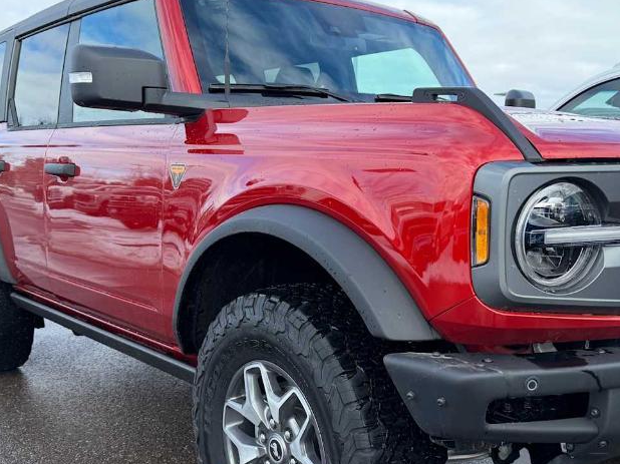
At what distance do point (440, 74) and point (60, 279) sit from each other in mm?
1974

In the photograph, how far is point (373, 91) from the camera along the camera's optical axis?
306 centimetres

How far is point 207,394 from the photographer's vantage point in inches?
96.8

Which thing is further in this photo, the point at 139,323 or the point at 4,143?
the point at 4,143

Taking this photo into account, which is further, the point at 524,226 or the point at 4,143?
the point at 4,143

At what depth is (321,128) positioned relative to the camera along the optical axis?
2.19 m

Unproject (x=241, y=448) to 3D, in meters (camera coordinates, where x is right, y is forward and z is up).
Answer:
(-0.21, 2.38, -0.67)

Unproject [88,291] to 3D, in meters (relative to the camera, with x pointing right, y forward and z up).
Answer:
(-0.95, 3.39, -0.26)

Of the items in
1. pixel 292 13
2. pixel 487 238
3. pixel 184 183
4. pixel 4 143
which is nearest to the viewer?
pixel 487 238

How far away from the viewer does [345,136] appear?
2100 mm

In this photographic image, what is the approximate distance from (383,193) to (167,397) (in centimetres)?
277

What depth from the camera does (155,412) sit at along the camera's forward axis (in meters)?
4.04

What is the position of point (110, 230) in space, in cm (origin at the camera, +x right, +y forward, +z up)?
(-77, 308, 0)

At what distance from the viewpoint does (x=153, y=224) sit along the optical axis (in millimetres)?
2796

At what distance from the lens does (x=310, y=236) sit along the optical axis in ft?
6.69

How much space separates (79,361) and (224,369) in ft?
10.1

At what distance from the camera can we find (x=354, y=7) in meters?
3.38

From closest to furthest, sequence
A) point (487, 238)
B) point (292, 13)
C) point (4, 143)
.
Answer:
1. point (487, 238)
2. point (292, 13)
3. point (4, 143)

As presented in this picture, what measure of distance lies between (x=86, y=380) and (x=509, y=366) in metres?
3.50

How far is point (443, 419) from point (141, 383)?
10.5 ft

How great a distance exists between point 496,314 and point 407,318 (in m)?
0.22

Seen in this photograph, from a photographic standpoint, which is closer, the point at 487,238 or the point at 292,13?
the point at 487,238

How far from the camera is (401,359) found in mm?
1814
